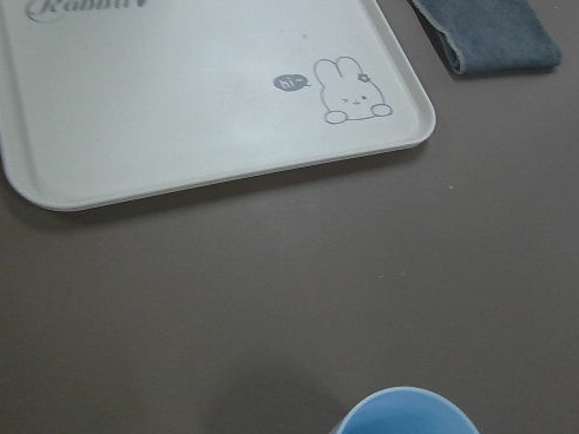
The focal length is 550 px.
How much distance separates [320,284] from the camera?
358 mm

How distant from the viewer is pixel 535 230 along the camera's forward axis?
417 mm

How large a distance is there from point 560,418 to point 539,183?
0.183 meters

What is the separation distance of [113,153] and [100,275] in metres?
0.084

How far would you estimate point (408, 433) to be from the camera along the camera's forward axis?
0.287 meters

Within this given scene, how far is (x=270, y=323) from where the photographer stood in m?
0.340

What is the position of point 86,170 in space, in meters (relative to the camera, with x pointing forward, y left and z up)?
(0.357, 0.129, 0.030)

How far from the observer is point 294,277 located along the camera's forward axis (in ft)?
1.169

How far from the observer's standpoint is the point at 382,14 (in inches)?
18.78

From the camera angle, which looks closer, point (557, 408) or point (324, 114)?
point (557, 408)

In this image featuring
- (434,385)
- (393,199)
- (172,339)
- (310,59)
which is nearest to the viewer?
(172,339)

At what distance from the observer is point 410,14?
1.632 ft

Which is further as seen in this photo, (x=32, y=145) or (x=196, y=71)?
(x=196, y=71)

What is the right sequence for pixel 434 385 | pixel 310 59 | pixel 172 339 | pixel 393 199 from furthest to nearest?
1. pixel 310 59
2. pixel 393 199
3. pixel 434 385
4. pixel 172 339

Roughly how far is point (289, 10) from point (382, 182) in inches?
6.89

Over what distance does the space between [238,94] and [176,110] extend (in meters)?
0.049

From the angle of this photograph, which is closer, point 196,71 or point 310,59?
point 196,71

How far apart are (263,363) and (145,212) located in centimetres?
12.0

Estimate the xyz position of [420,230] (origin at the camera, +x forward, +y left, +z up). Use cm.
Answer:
(39.4, -9.5, -1.0)

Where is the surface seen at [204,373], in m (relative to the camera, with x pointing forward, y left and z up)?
(0.319, 0.048, -0.089)

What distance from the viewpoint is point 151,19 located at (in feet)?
1.394

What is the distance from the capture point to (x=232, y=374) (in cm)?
32.2

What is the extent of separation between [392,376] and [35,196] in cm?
24.3
